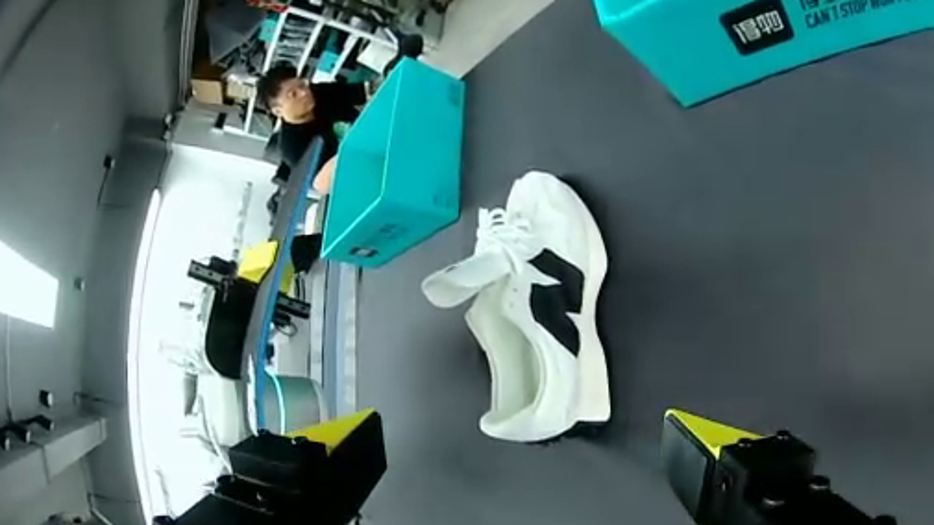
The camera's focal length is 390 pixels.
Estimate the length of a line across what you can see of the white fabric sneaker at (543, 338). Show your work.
True span ≈ 24.0 cm
Edge pixels: (490, 211), (579, 422)
Apparent span = √((579 - 490)² + (422 - 211)²) = 229 px
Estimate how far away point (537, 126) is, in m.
0.51
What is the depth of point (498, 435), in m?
0.32
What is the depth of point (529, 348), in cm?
38.0
